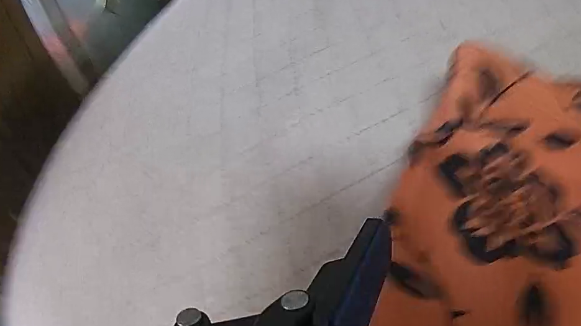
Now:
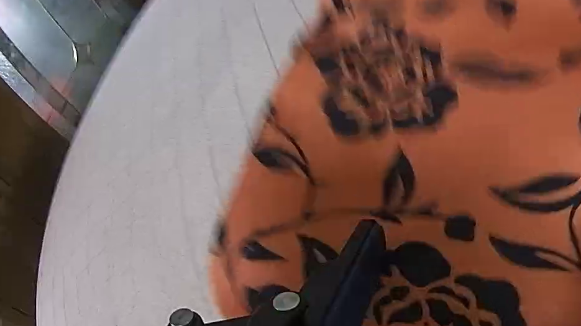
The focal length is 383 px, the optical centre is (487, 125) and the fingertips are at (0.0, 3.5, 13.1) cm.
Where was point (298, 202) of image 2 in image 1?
out of view
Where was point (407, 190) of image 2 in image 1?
out of view
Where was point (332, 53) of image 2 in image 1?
[452, 160]
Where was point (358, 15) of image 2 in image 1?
[480, 126]
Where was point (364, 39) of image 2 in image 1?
[486, 155]
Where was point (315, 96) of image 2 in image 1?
[440, 208]
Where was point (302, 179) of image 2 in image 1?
[440, 305]
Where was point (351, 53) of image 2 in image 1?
[472, 166]
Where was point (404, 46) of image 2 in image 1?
[523, 173]
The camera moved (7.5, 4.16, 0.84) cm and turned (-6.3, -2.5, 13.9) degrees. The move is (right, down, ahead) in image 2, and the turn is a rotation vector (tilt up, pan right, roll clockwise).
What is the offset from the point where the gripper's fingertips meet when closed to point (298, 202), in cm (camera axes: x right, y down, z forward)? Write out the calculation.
Same point in image 1: out of view, so can't triangulate
Depth by eye ≈ 13.5 cm
Right of the camera ≈ -7.4 cm
Down from the camera ≈ 3.1 cm
Offset = (right, down, depth) − fingertips = (-7.4, 3.1, 13.5) − (0.0, 3.5, 13.1) = (-7.4, -0.4, 0.4) cm
Is that point where the fingertips would close? no
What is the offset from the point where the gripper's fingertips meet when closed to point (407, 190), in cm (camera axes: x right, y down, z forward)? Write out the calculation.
Same point in image 1: out of view, so can't triangulate
Depth by eye ≈ 13.7 cm
Right of the camera = (x − centre x) × depth / focal length = (407 − 487) × 13.7 / 383 = -2.9 cm
Down from the camera = (y − centre y) × depth / focal length = (190 − 125) × 13.7 / 383 = 2.3 cm
Offset = (right, down, depth) − fingertips = (-2.9, 2.3, 13.7) − (0.0, 3.5, 13.1) = (-2.9, -1.2, 0.6) cm
Is that point where the fingertips would close? maybe
